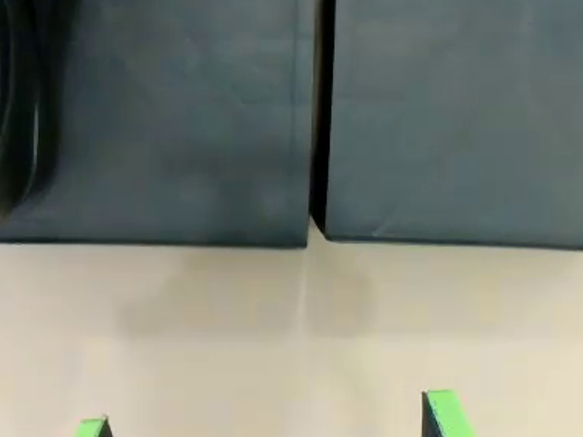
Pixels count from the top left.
**Question:** Tell me the distance between the camera and the stand seen at (480, 69). (in cm)
**Answer:** 28.3

**Question:** Could you figure out which of the spot at (295, 128) and the spot at (279, 394) is farther away?
**Answer:** spot at (279, 394)

**Question:** Distance, the spot at (295, 128) to the spot at (448, 345) in cm?
**Answer:** 18.4

